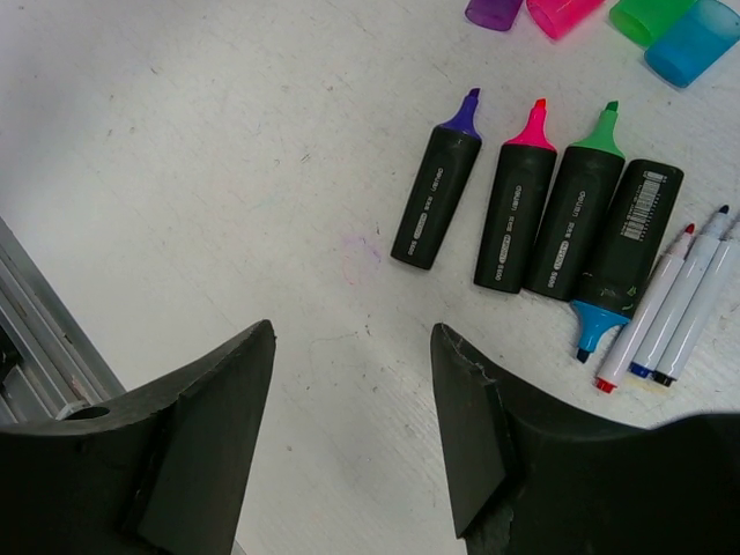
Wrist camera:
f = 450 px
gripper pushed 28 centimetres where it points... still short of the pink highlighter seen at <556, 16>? No
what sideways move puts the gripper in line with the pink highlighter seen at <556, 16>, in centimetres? Estimate: 9.9 centimetres to the right.
